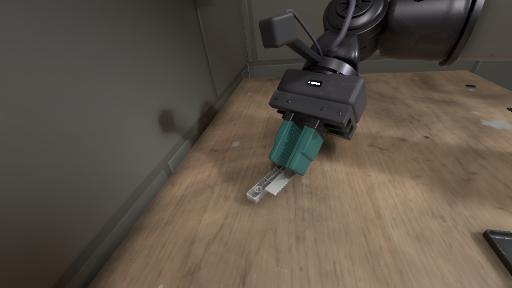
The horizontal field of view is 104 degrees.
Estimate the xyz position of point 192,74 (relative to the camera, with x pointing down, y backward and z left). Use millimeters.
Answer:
(-127, -368, 116)

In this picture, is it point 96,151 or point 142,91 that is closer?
point 96,151

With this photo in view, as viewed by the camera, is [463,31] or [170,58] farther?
[170,58]

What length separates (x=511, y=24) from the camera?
6.83 inches

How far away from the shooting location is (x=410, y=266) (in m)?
0.178

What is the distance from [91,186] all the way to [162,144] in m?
0.109

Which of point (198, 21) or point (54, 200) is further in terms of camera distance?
point (198, 21)

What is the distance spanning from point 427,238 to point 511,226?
0.276 feet

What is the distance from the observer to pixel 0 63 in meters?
0.135

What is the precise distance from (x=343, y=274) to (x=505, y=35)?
0.839 ft

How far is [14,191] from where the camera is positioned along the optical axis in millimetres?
143

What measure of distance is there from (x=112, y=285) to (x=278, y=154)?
20.6cm

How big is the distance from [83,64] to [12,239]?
5.83 inches

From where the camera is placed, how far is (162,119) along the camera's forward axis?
0.962 ft

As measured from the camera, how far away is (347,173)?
27.6 cm

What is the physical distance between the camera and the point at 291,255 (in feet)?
0.641

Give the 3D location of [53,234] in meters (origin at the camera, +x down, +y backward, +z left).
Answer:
(0.075, -0.167, 0.168)

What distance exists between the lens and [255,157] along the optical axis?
324 millimetres

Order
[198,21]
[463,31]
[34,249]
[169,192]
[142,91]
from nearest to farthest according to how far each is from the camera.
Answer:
[34,249] → [463,31] → [142,91] → [169,192] → [198,21]

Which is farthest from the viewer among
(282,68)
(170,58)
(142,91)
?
(282,68)

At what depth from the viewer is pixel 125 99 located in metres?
0.231

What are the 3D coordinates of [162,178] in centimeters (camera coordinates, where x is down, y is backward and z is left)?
(5.1, -29.8, 13.8)

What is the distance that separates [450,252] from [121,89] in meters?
0.367
